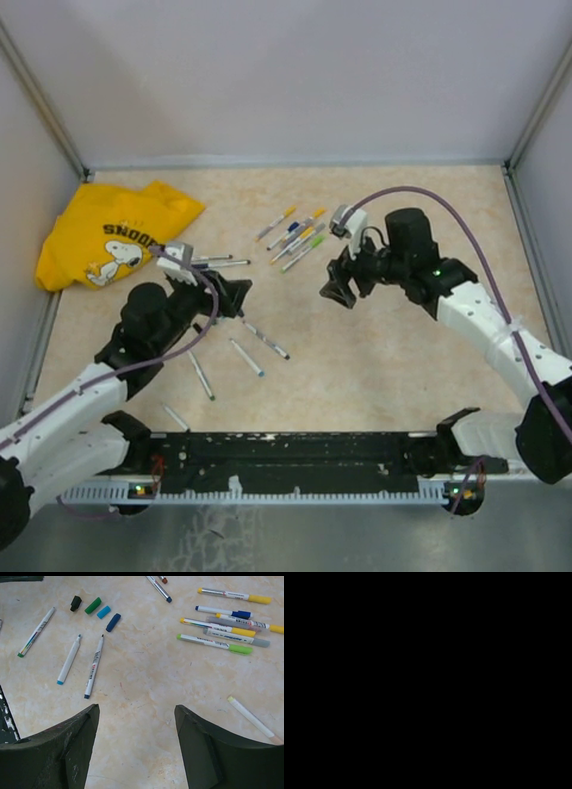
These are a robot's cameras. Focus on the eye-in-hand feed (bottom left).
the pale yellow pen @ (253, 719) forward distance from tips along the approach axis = 6.7 cm
